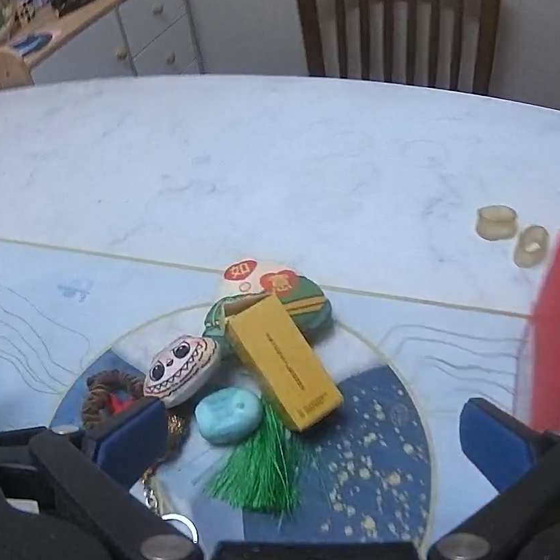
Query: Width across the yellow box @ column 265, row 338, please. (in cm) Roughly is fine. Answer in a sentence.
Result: The width across the yellow box @ column 265, row 338 works out to 3 cm.
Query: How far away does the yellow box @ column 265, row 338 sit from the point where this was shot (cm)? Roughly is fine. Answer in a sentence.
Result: Measured from the camera, the yellow box @ column 265, row 338 is 27 cm away.
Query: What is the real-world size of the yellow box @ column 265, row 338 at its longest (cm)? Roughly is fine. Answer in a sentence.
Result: The span of the yellow box @ column 265, row 338 along its longest direction is 7 cm.
